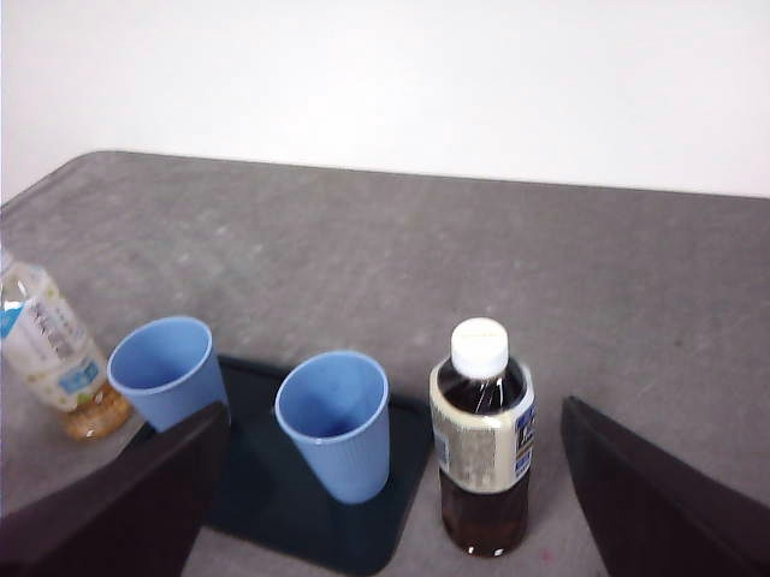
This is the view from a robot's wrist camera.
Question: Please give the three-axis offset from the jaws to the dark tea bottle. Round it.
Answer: About 5 centimeters to the right, 12 centimeters down and 15 centimeters forward.

